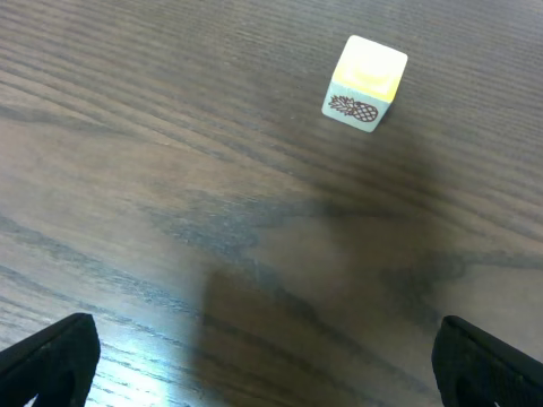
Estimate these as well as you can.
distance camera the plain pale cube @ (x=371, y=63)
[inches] 6.7 inches
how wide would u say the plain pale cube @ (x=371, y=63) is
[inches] 1.2 inches
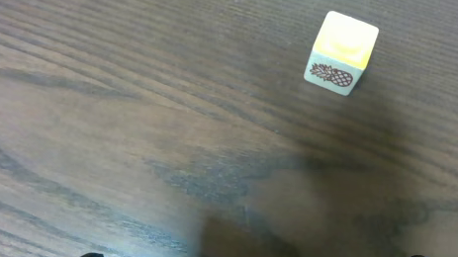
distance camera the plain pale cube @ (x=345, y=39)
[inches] 6.7 inches
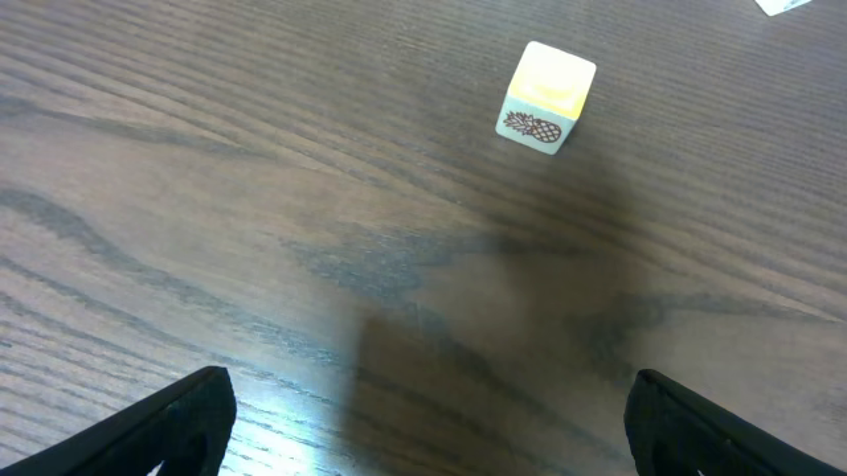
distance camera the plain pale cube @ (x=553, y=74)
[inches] 6.7 inches
